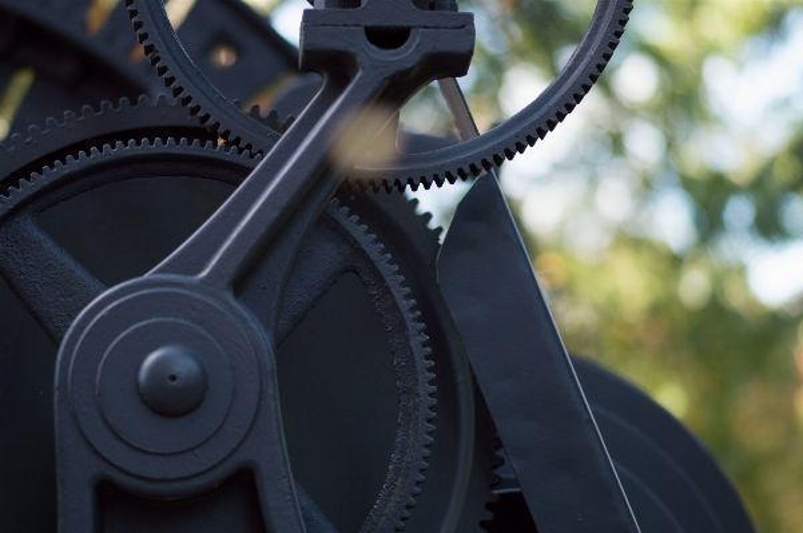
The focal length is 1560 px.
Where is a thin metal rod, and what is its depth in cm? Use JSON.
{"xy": [458, 108], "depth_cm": 166.2}
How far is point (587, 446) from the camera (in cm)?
151.9
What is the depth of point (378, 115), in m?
1.465
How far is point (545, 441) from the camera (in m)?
1.527
